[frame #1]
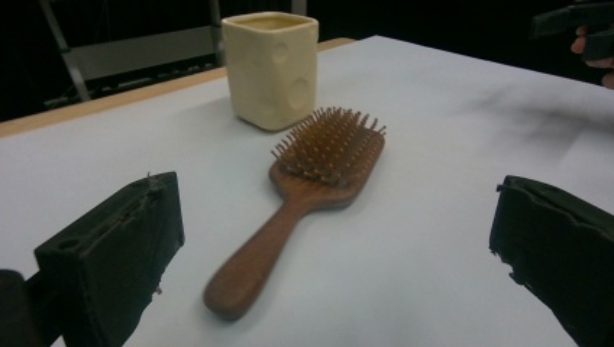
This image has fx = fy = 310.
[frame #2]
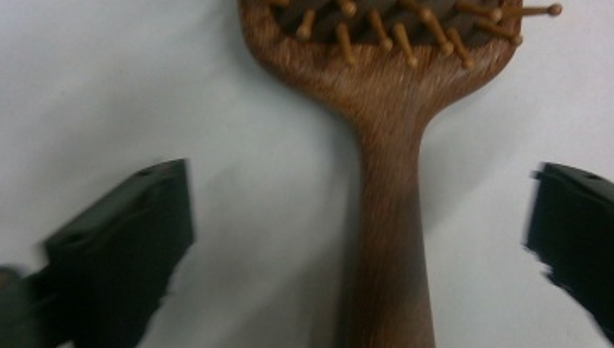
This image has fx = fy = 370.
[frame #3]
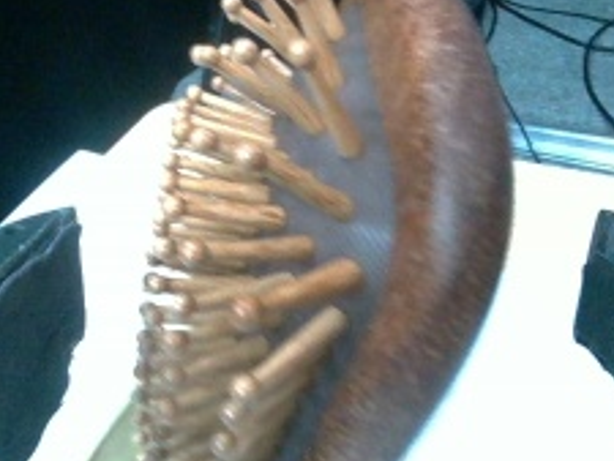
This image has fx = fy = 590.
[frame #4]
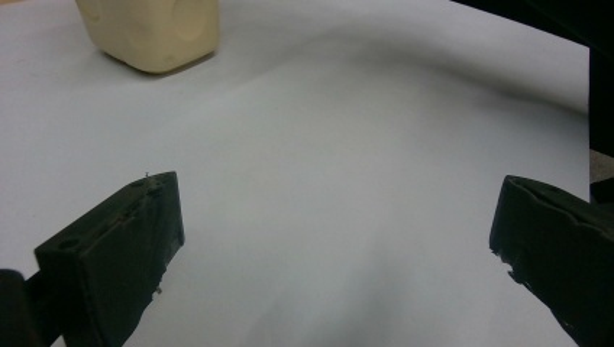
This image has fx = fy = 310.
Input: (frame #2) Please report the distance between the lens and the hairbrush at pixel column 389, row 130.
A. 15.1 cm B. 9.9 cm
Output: B. 9.9 cm
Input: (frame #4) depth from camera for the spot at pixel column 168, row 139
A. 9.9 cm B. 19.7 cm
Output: B. 19.7 cm
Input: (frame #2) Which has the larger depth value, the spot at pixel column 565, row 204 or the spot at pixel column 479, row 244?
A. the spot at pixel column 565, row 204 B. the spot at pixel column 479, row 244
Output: B. the spot at pixel column 479, row 244
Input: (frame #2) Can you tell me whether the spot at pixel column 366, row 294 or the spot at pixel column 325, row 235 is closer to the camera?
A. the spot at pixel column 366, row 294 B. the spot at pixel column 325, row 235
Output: A. the spot at pixel column 366, row 294
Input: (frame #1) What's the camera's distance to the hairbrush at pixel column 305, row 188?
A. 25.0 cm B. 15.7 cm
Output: A. 25.0 cm
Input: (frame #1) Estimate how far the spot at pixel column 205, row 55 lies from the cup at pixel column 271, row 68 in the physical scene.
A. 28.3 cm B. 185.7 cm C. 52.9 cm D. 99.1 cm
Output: B. 185.7 cm
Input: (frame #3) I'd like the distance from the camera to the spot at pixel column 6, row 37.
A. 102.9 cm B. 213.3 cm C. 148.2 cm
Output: A. 102.9 cm
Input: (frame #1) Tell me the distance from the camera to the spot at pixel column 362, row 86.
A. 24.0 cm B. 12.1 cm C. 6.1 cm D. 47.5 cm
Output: D. 47.5 cm
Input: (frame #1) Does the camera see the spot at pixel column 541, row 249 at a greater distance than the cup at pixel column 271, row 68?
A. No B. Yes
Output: A. No
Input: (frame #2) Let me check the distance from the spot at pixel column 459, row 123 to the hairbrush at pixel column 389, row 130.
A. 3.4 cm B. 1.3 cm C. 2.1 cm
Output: A. 3.4 cm
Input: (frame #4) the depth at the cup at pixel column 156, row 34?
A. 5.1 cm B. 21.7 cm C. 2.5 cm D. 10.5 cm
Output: B. 21.7 cm
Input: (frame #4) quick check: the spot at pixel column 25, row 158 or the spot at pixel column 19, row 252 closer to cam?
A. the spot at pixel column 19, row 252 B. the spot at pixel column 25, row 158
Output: A. the spot at pixel column 19, row 252
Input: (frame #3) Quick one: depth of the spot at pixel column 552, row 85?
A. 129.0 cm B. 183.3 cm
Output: A. 129.0 cm
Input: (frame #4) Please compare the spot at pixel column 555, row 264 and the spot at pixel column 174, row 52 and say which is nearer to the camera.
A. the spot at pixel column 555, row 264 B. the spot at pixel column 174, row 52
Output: A. the spot at pixel column 555, row 264
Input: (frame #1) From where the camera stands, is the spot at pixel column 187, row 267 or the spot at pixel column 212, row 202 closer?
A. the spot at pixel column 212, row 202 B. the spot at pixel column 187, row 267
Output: B. the spot at pixel column 187, row 267
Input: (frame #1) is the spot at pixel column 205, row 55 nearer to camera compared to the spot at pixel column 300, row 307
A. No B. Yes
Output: A. No
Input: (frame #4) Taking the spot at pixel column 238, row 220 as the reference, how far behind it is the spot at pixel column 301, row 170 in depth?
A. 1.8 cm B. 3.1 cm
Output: B. 3.1 cm
